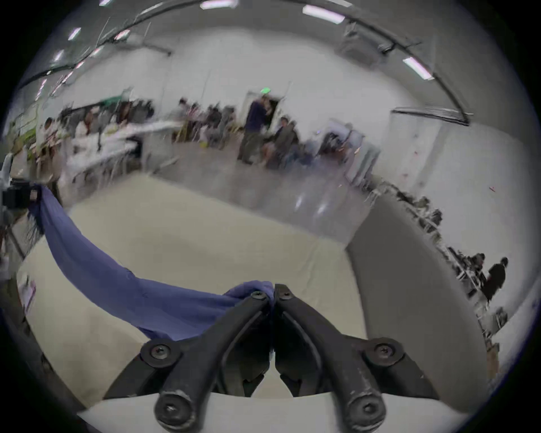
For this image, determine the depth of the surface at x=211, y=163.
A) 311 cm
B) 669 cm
A)
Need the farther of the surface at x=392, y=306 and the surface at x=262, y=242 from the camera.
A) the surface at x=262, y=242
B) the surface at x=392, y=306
A)
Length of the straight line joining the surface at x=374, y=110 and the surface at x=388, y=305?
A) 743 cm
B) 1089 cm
A)
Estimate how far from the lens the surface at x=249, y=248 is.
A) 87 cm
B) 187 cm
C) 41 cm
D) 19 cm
A)
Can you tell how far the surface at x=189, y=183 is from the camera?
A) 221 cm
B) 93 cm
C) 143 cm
A)
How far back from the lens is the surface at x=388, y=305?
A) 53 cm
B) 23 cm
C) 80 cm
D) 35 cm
A)
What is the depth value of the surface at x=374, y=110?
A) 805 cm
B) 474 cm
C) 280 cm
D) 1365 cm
B)
